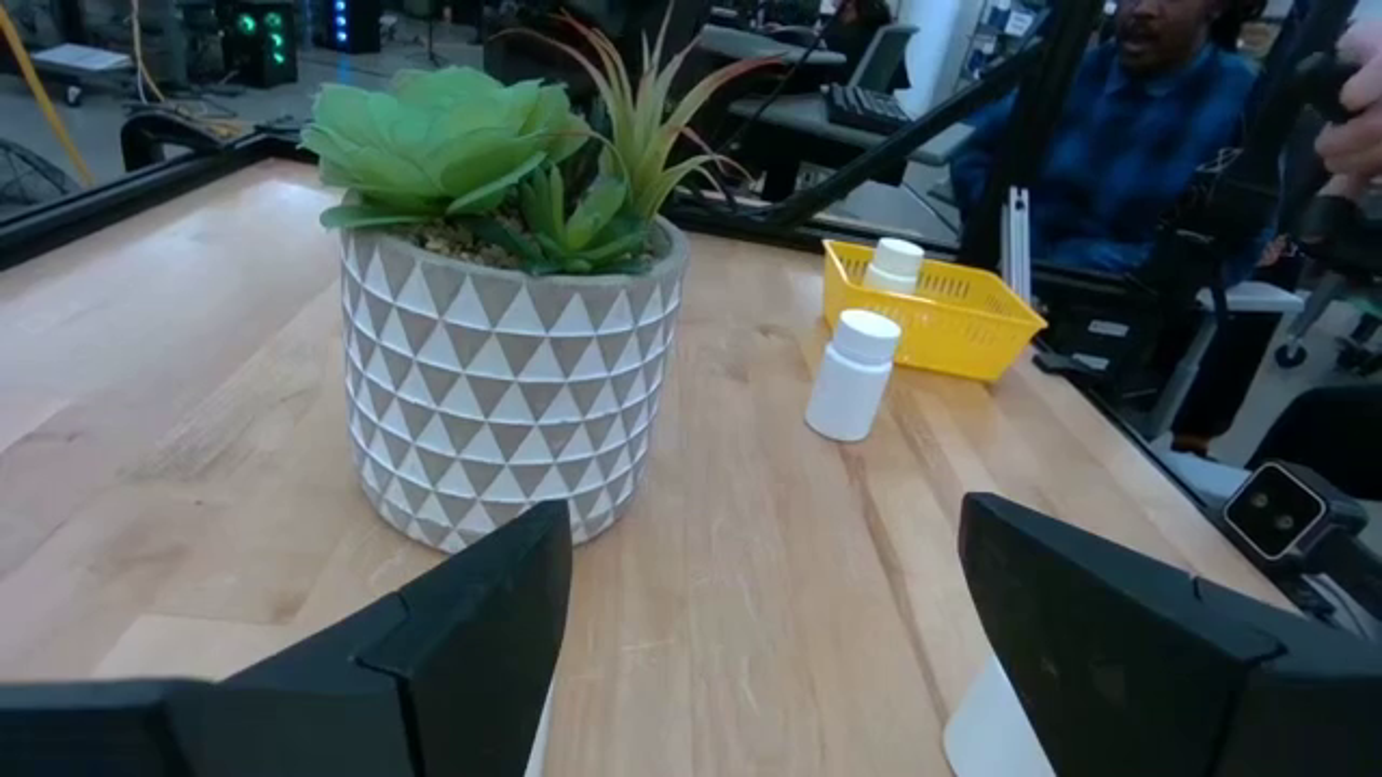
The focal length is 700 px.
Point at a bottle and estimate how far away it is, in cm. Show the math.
Position in the image: (856, 365)
Edge pixels: (832, 439), (873, 314)
Size in the image = √((873 - 832)² + (439 - 314)²) = 132 px
Physical size ≈ 7.6 cm
Depth = focal length · physical size / size in the image = 700 · 7.6 / 132 = 40.3 cm
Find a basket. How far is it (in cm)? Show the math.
Position in the image: (966, 322)
Edge pixels: (826, 294), (1034, 335)
Size in the image = √((1034 - 826)² + (335 - 294)²) = 212 px
Physical size ≈ 15.0 cm
Depth = focal length · physical size / size in the image = 700 · 15.0 / 212 = 49.5 cm
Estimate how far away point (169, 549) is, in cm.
25.3
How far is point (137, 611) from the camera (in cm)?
22.9
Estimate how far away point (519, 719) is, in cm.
8.3
